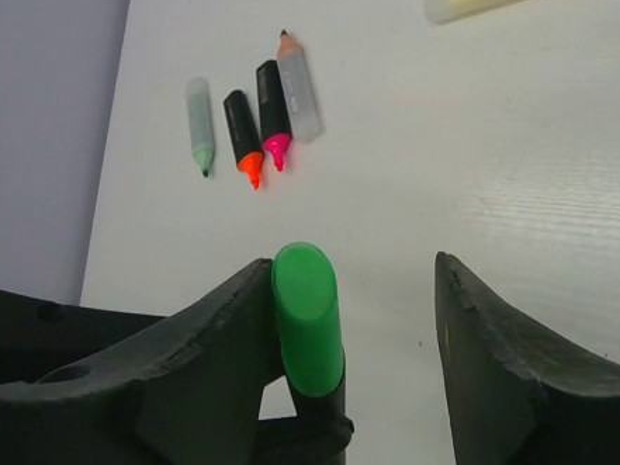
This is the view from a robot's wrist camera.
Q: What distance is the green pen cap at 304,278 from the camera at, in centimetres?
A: 13.3 centimeters, roughly.
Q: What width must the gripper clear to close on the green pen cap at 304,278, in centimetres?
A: Maybe 1.4 centimeters.
